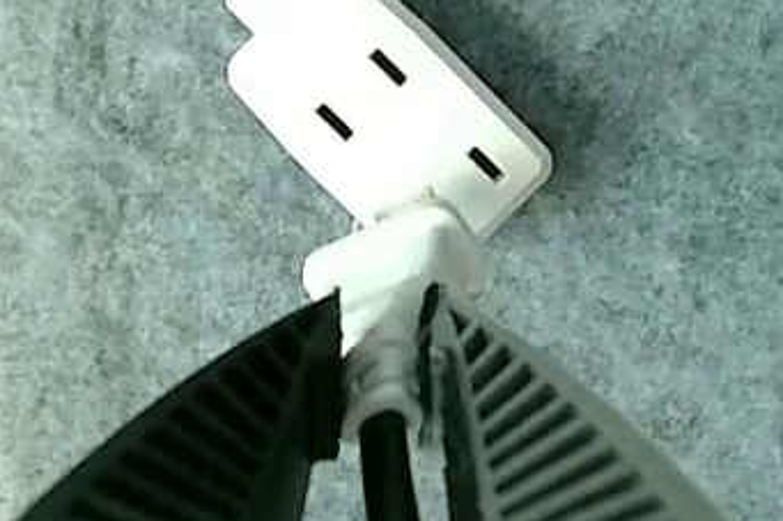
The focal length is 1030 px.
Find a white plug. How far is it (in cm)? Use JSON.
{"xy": [347, 79], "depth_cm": 16.1}
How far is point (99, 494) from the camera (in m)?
0.095
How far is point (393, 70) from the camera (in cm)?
16.0
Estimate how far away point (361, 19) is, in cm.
15.8
